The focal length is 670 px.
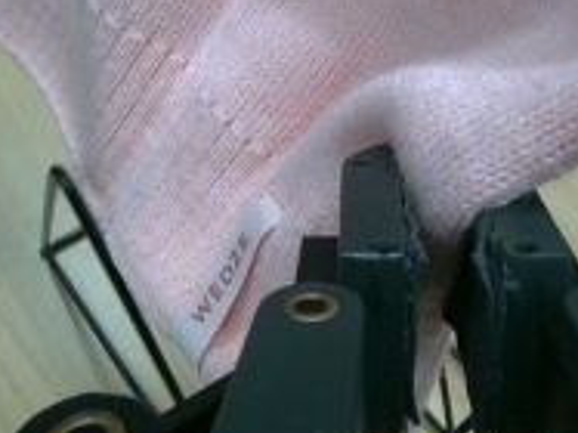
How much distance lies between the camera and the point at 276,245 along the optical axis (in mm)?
143

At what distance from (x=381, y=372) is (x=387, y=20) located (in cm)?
6.8

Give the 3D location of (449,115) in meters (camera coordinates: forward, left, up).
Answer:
(0.087, -0.021, 0.013)

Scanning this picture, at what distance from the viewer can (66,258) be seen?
34.1 centimetres

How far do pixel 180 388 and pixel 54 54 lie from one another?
0.590 ft

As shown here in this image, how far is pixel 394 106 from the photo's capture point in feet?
0.32

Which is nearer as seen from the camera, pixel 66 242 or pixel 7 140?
pixel 66 242

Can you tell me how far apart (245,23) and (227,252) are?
0.171 feet

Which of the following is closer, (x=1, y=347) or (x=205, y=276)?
(x=205, y=276)

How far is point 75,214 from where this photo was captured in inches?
13.86

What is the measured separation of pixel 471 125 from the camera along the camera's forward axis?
0.278 feet

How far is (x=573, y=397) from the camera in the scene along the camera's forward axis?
0.07m

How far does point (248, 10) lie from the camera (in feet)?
0.49

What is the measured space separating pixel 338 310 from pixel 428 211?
0.03 m

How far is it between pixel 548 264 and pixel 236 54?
0.322 ft

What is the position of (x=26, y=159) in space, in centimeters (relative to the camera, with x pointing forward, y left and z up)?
(37.1, 13.7, 3.1)

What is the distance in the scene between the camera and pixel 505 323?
0.244 feet

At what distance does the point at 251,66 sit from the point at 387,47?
0.04 m

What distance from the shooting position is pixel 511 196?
86 mm

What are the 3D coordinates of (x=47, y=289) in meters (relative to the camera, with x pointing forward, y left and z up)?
(0.333, 0.111, -0.033)

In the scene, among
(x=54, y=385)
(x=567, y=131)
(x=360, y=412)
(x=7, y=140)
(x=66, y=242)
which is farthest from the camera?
(x=7, y=140)

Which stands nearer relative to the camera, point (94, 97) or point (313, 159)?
point (313, 159)

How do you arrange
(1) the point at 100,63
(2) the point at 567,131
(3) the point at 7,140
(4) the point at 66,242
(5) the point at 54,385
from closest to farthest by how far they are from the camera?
(2) the point at 567,131 → (1) the point at 100,63 → (5) the point at 54,385 → (4) the point at 66,242 → (3) the point at 7,140
